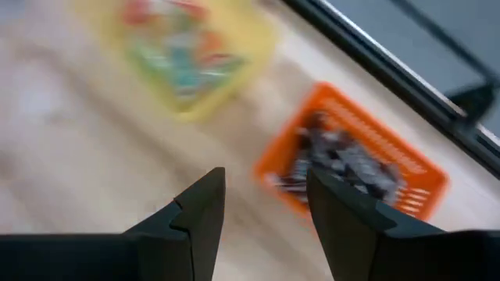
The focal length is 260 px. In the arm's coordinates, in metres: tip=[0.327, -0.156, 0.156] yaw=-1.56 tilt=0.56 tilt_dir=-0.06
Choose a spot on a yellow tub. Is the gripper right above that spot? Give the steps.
Yellow tub: at (187, 54)
Where the gripper would land: (251, 188)
Gap right in the image ~ -0.071 m
Gap up in the image ~ 0.146 m
Image right, in the arm's axes = (cos(yaw), sin(yaw)) = (cos(-1.56), sin(-1.56)) = (0.011, -1.000)
Image up, in the arm's axes = (-sin(yaw), cos(yaw)) = (1.000, 0.011)
Move = gap right * image right + gap up * image up = -0.071 * (0.011, -1.000) + 0.146 * (1.000, 0.011) = (0.145, 0.073) m
New position = tip + move = (0.327, -0.156) + (0.145, 0.073) = (0.472, -0.083) m
Distance to move = sqrt(0.145**2 + 0.073**2) = 0.162 m
Lined up (within 0.02 m)? 0.162 >= 0.02, so no
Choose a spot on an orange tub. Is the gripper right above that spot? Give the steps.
Orange tub: at (353, 168)
Where the gripper would land: (251, 188)
Gap right in the image ~ 0.095 m
Gap up in the image ~ 0.018 m
Image right, in the arm's axes = (cos(yaw), sin(yaw)) = (cos(-1.56), sin(-1.56)) = (0.011, -1.000)
Image up, in the arm's axes = (-sin(yaw), cos(yaw)) = (1.000, 0.011)
Move = gap right * image right + gap up * image up = 0.095 * (0.011, -1.000) + 0.018 * (1.000, 0.011) = (0.019, -0.095) m
New position = tip + move = (0.327, -0.156) + (0.019, -0.095) = (0.346, -0.251) m
Distance to move = sqrt(0.019**2 + (-0.095)**2) = 0.097 m
Lined up (within 0.02 m)? 0.097 >= 0.02, so no
